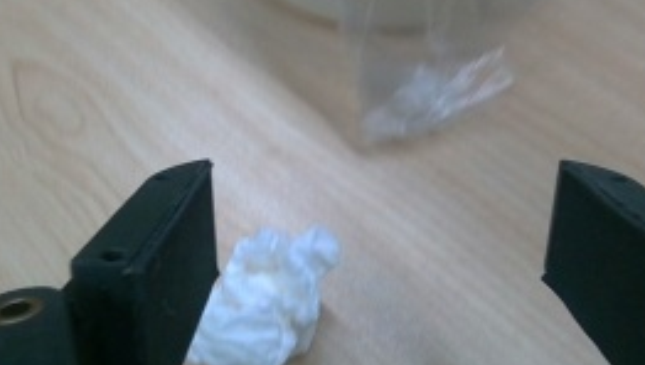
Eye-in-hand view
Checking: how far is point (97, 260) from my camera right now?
7 centimeters
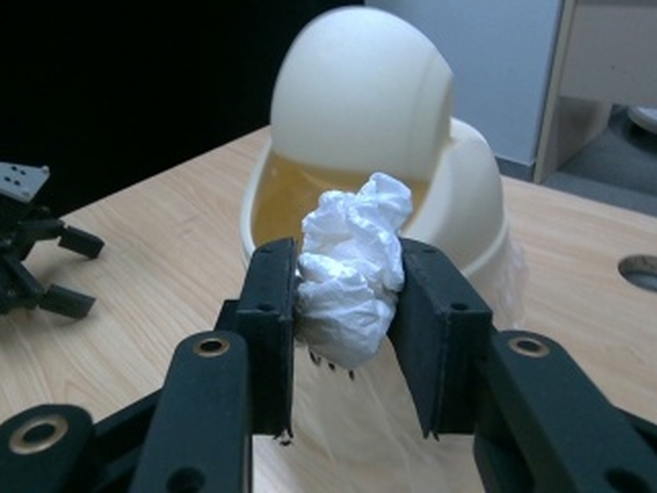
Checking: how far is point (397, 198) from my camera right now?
10 centimeters
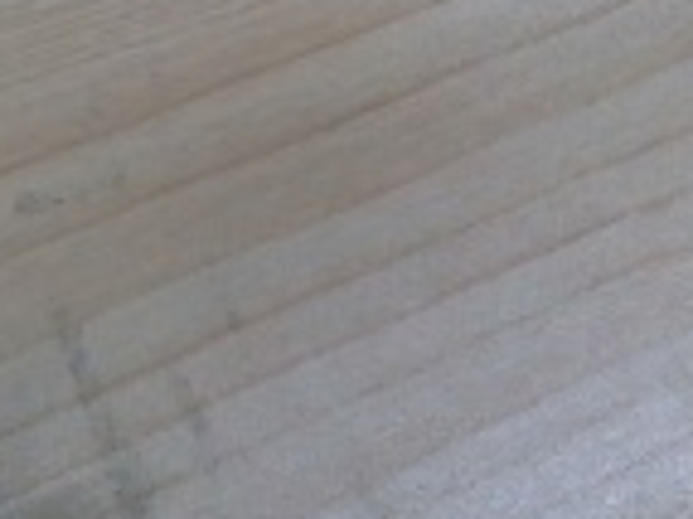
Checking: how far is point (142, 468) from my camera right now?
11 centimeters
